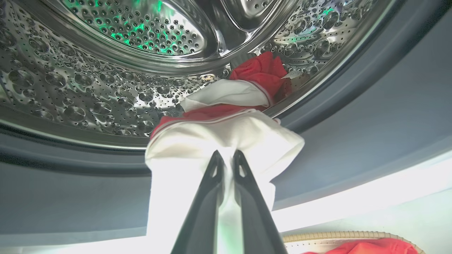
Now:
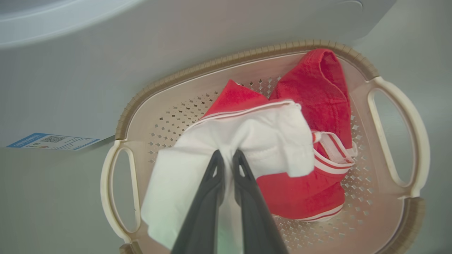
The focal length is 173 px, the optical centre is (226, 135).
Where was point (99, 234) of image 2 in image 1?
out of view
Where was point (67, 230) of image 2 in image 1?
out of view
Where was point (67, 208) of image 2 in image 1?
out of view
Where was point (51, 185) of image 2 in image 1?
out of view
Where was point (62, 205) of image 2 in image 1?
out of view
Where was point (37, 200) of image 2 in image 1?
out of view
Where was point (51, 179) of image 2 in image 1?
out of view
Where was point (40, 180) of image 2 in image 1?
out of view
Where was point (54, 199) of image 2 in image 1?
out of view
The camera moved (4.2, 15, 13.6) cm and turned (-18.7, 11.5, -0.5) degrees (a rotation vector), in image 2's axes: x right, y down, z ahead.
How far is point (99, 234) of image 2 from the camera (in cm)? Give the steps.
Match in image 1: out of view, so can't triangulate
Estimated depth ≈ 26.8 cm
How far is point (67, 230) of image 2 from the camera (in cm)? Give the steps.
Match in image 1: out of view, so can't triangulate
Estimated depth ≈ 26.6 cm
